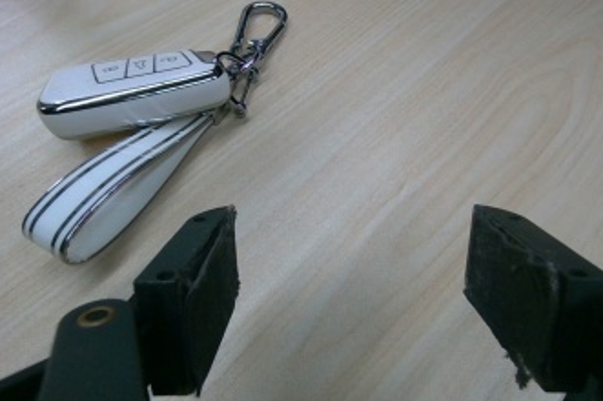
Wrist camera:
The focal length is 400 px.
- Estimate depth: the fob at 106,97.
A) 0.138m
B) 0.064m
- A
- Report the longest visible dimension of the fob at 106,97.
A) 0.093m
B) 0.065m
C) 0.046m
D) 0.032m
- B
